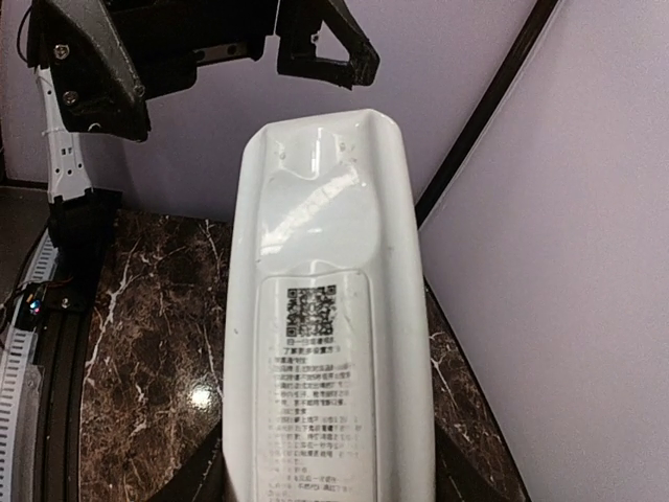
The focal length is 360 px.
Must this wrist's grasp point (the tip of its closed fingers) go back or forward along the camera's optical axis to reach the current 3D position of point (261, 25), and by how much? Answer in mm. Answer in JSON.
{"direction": "forward", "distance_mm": 77}

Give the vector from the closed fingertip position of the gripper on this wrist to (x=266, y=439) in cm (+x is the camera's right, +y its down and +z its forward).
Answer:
(-1.2, -1.5, -3.0)

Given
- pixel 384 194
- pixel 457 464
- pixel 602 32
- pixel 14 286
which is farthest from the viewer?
pixel 602 32

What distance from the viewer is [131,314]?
493mm

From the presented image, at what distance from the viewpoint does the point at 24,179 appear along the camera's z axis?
1.843ft

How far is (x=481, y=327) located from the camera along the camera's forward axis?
720 mm

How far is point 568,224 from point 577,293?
0.424 feet

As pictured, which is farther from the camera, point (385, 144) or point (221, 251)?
point (221, 251)

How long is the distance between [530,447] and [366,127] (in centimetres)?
72.1

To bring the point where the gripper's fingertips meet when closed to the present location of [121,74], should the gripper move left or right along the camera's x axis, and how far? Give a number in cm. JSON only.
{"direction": "left", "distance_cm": 6.1}

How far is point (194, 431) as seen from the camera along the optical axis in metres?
0.410

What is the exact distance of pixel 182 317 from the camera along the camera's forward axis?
0.532 metres

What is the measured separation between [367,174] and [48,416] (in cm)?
48.8

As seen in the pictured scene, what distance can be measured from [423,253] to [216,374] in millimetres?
631

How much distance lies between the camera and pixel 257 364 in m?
0.072

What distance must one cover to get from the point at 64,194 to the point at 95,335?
20.6 centimetres

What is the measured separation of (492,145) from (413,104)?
214 mm

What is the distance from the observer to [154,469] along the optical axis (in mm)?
350

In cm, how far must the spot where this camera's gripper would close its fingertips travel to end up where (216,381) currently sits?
43.5

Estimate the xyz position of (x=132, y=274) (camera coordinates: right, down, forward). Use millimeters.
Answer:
(-325, 38, 544)

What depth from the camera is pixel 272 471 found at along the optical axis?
6.1cm

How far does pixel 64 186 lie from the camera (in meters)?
0.390

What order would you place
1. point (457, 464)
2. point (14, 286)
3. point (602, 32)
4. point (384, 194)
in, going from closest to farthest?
point (457, 464) → point (384, 194) → point (14, 286) → point (602, 32)

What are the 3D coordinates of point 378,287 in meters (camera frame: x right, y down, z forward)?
(0.011, 0.007, 0.074)

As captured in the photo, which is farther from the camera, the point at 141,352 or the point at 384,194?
the point at 141,352

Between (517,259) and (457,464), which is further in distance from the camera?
(517,259)

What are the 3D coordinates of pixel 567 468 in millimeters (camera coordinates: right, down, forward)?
(439, 391, 463)
